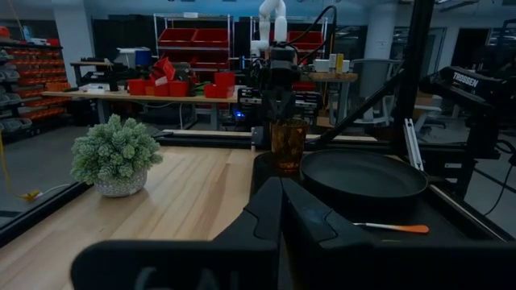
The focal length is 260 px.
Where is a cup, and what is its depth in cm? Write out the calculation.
Location: (288, 145)
Opposite edges: (282, 171), (291, 117)
Span in pixels = √((291 − 282)² + (171 − 117)²) = 55 px
True span ≈ 13.0 cm
Distance from the camera = focal length × true span / span in pixels = 260 × 13.0 / 55 = 61.5 cm
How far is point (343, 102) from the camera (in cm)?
231.3
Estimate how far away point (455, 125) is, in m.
2.128
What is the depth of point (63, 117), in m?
3.745
